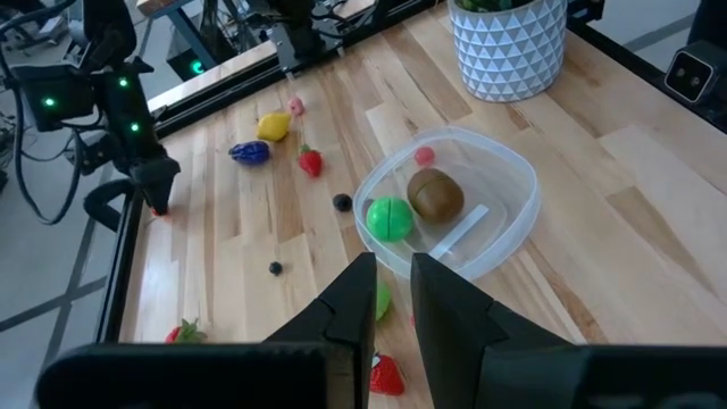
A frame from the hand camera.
Does the green ball near column 390, row 216 measure less than 30 mm from side to side?
1) Yes 2) No
2
What is the distance between the strawberry near column 387, row 384 and the green ball near column 390, row 216, measured point to point?
1) 1536 mm 2) 334 mm 3) 716 mm 4) 156 mm
4
I'm trying to figure out if the green ball near column 390, row 216 or the strawberry near column 387, row 384 is closer to the camera. Which?
1) the strawberry 2) the green ball
1
